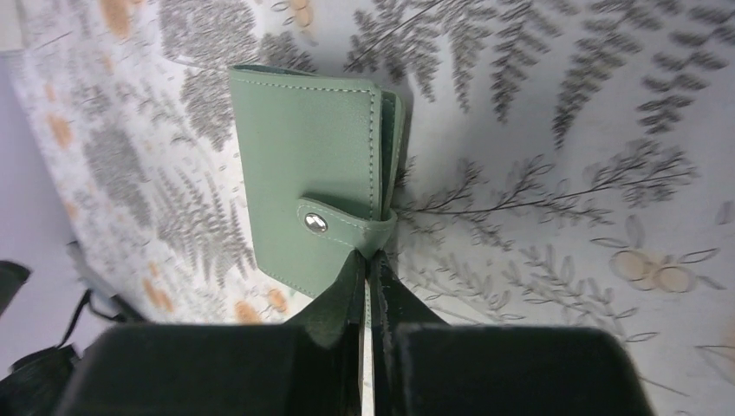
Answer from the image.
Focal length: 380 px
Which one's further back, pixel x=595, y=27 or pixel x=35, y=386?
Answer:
Pixel x=35, y=386
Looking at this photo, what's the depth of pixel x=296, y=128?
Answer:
~13.7 cm
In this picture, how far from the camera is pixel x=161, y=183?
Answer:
~29.5 cm
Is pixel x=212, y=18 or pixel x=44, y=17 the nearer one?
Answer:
Pixel x=212, y=18
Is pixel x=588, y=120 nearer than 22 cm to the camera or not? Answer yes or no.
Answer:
Yes
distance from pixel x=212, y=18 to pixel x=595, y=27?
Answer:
~17.0 cm
